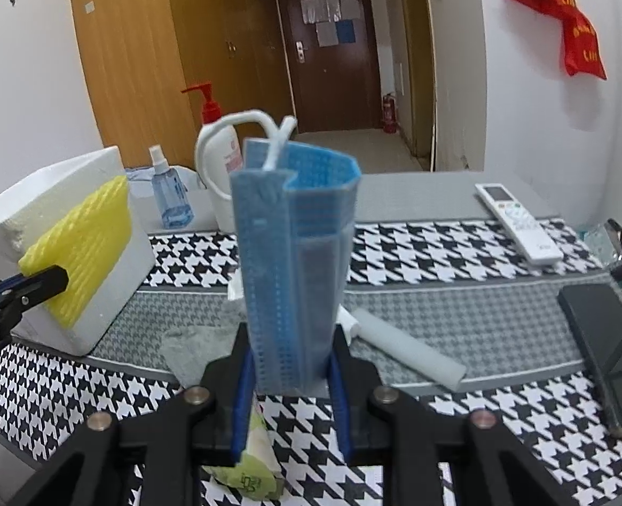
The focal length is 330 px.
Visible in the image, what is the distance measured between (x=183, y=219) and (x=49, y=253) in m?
0.31

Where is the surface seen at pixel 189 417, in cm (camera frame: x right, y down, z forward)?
(-2.8, 3.9, 6.6)

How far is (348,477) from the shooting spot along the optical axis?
16.5cm

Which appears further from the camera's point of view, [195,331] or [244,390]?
[195,331]

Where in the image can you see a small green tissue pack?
(254, 465)

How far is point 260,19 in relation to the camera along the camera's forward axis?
2.34m

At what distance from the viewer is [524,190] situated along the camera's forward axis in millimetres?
444

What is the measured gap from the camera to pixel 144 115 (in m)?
1.33

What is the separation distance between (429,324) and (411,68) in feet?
8.70

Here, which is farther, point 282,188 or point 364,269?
point 364,269

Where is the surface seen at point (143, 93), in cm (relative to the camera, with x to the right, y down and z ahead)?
(-77.8, -75.6, 126.5)

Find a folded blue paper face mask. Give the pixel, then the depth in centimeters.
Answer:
[294,269], 8.0 centimeters

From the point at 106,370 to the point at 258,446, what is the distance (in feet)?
0.59

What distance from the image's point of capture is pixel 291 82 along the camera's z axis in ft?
11.23

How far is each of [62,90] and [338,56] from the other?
297.0 centimetres

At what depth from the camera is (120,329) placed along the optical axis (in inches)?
11.48

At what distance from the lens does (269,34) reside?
262.2cm

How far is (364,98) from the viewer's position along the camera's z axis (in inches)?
135.84
